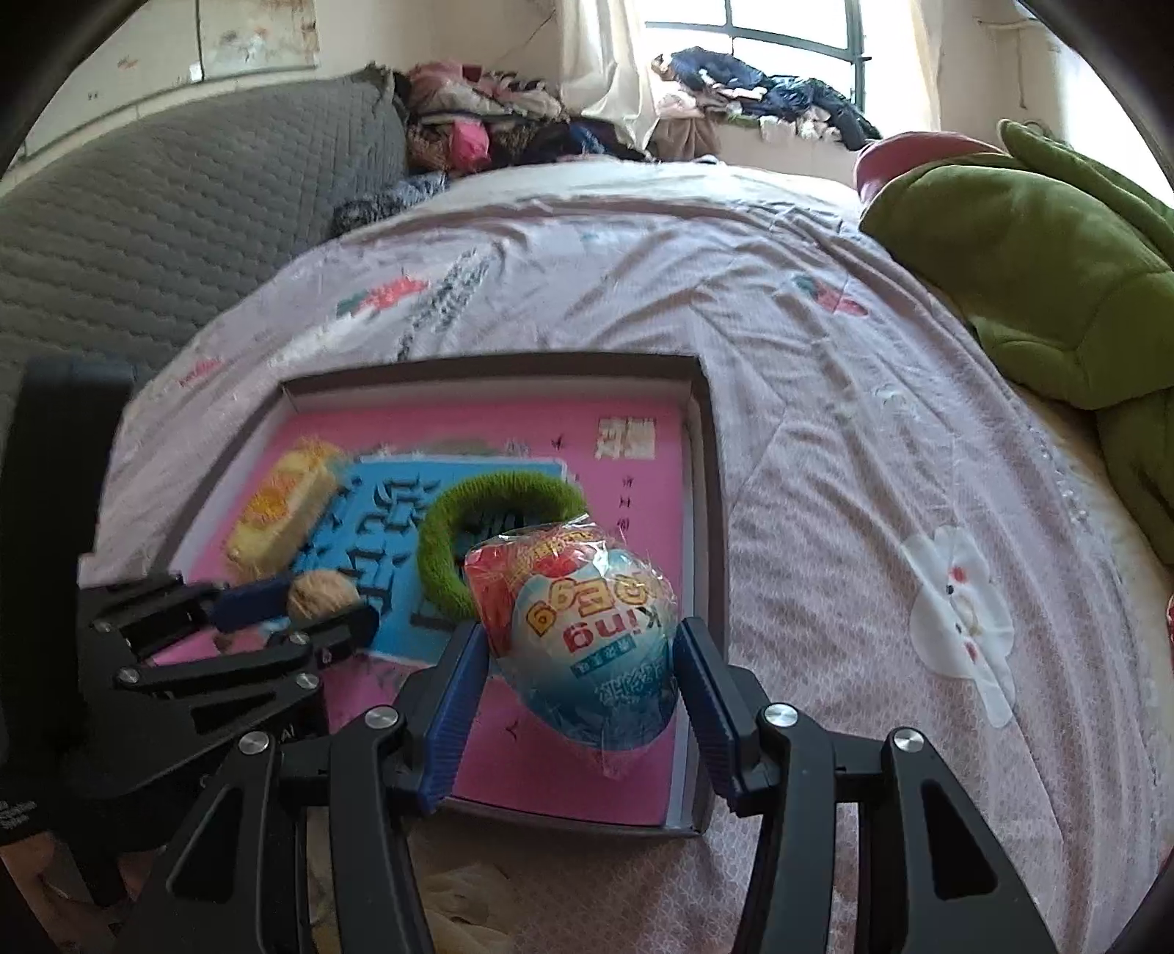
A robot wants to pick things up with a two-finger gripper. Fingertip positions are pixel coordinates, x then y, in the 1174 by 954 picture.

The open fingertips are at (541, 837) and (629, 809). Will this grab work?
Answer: No

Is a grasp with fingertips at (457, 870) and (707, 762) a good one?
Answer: No

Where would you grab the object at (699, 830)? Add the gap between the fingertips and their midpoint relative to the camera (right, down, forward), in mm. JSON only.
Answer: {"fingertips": [[583, 782], [586, 866]], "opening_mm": 29, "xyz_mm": [1, 95, 114]}

